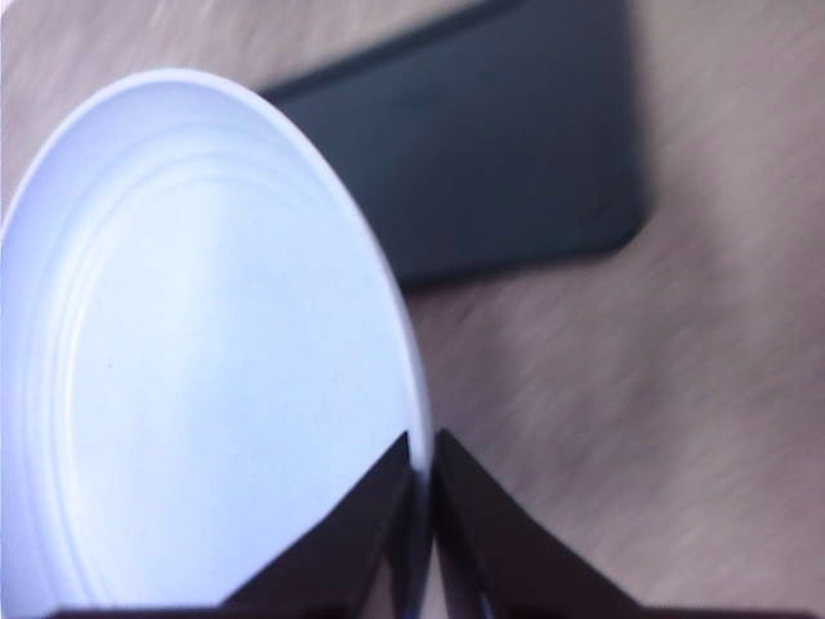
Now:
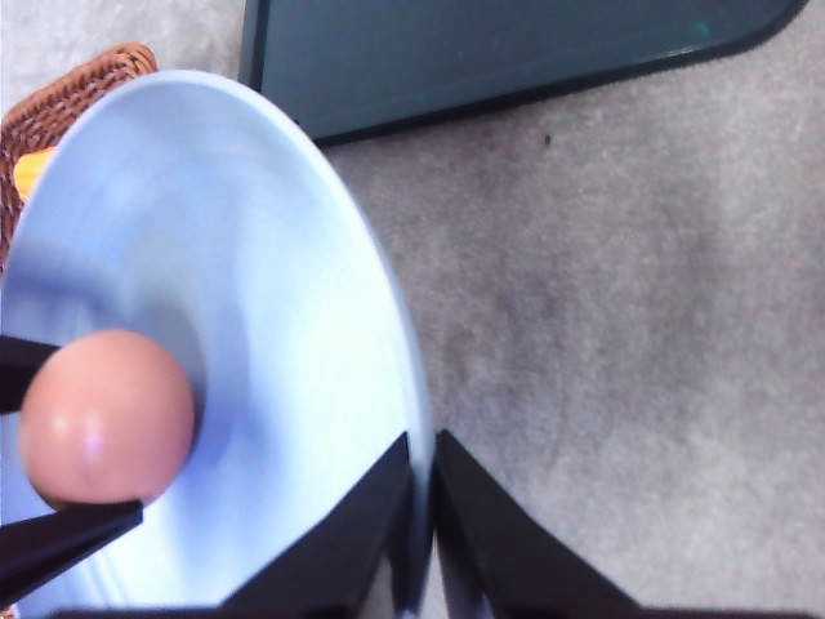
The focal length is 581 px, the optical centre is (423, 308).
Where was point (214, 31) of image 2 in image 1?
hidden
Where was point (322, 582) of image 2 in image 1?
on the gripper
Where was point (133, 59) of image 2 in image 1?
hidden
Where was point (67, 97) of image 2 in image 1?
hidden
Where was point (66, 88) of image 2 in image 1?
hidden
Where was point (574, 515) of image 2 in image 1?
out of view
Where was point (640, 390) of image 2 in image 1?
[552, 517]
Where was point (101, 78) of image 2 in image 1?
hidden
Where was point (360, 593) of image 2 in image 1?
on the gripper
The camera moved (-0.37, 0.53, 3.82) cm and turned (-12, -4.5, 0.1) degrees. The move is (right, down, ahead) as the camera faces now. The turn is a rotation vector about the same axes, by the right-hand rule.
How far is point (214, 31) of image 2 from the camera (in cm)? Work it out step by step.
Same point in image 1: hidden, so can't triangulate
Depth ~ 35.9 cm
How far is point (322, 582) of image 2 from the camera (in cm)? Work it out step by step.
Same point in image 1: it moves with the camera, so can't triangulate
Depth ~ 6.9 cm
